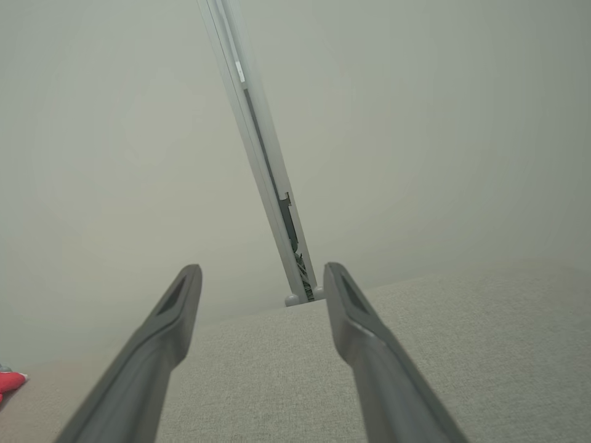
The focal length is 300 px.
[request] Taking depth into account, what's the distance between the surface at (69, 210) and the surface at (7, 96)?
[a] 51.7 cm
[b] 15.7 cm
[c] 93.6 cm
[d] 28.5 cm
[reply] [d] 28.5 cm
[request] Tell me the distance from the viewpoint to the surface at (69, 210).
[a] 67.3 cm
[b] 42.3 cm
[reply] [a] 67.3 cm
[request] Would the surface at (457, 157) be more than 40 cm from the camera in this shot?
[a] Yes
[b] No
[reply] [a] Yes
